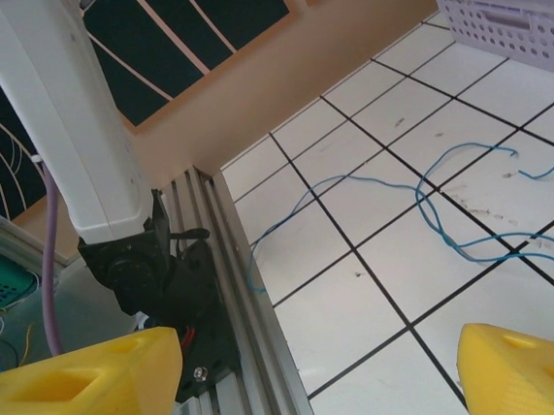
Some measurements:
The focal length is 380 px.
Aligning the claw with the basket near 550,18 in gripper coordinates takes 21.7 cm to the right and 7.0 cm up.
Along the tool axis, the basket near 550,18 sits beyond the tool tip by 32.0 cm.
